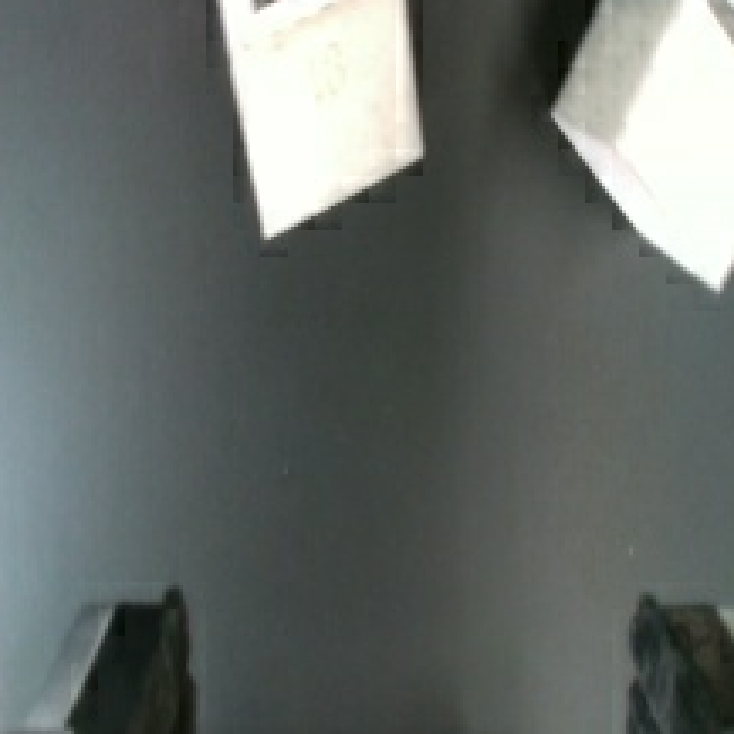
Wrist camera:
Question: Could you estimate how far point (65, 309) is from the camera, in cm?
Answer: 12.8 cm

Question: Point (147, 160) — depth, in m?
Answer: 0.123 m

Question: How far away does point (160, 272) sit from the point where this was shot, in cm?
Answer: 12.9 cm

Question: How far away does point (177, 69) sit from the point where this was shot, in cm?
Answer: 12.0 cm

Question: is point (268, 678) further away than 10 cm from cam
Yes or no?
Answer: Yes

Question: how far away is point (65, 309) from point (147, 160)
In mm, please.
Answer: 29 mm

